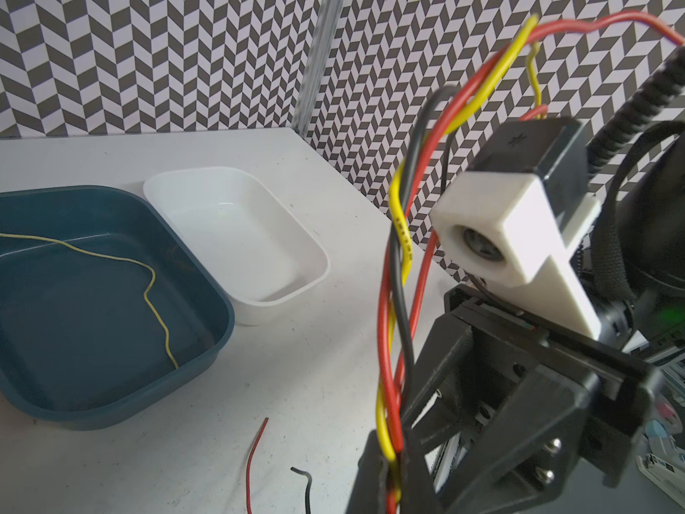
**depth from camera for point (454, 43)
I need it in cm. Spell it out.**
sixty-one centimetres

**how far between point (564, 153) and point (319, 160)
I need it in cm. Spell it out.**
eighty-three centimetres

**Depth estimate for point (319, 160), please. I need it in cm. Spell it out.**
eighty-eight centimetres

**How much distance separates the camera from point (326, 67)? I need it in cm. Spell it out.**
eighty-one centimetres

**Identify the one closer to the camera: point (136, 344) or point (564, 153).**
point (564, 153)

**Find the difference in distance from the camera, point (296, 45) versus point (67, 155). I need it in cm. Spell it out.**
twenty-two centimetres

